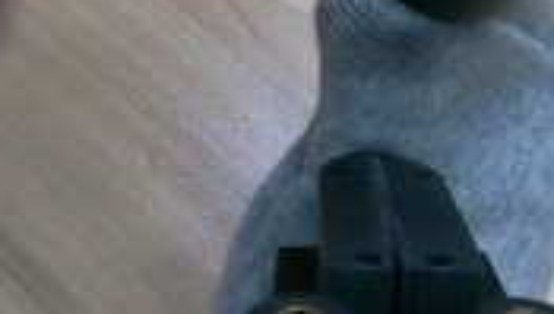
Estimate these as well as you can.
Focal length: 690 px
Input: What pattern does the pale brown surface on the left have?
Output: Diagonal wood grain streaks
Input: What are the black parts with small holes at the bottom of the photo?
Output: They are the fingers of the gripper.
Input: Please report the distance between the lens and the spot at 131,223. (in m)
Output: 0.132
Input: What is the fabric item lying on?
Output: A light wood-look surface
Input: distance camera the grey sock at pixel 438,112
(in m)
Output: 0.095
Input: Pick the farther one: the spot at 223,137 or the spot at 333,188.
Output: spot at 223,137
Input: From this vantage point, how far off is the spot at 125,280? (in m)
Output: 0.126
